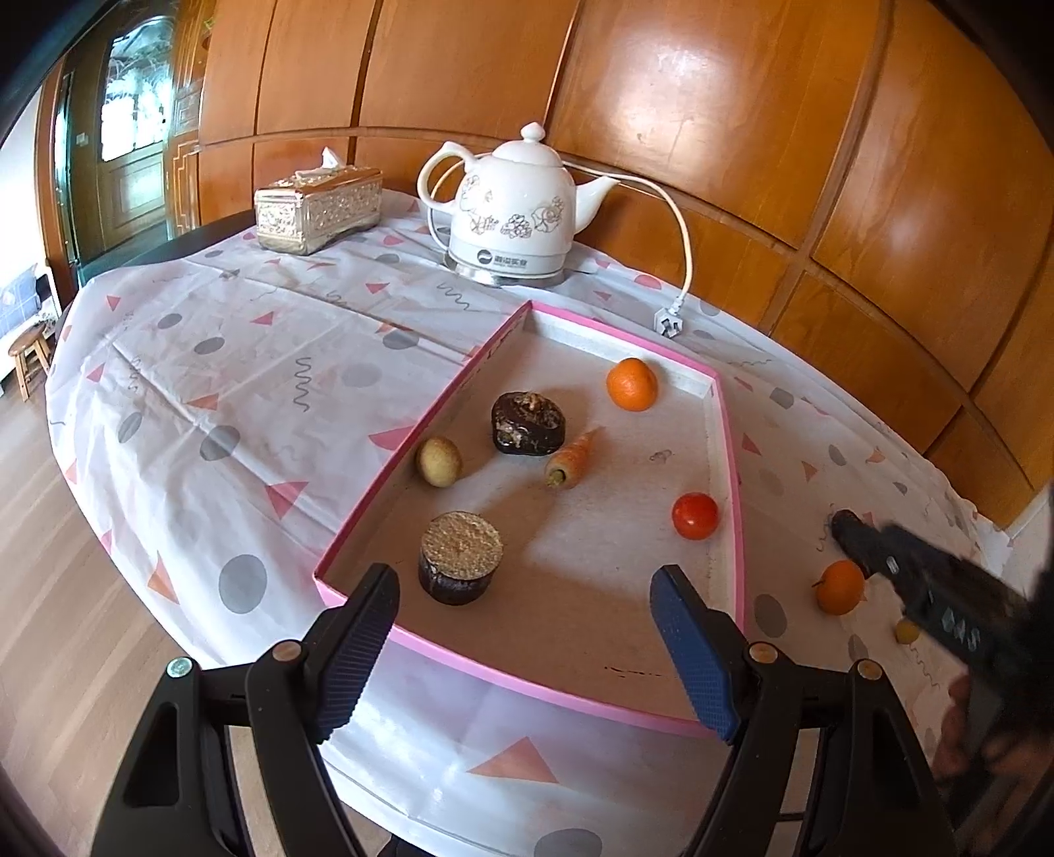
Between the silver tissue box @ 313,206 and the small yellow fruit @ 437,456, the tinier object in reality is the small yellow fruit.
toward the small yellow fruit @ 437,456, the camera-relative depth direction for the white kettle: closer
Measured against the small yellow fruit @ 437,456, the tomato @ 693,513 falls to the right in the image.
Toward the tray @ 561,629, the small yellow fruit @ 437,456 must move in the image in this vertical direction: down.
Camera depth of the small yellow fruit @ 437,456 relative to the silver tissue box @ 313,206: closer.
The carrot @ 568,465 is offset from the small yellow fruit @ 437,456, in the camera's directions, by 7 cm right, 0 cm down and 2 cm forward.
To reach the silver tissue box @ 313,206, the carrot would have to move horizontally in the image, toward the left.
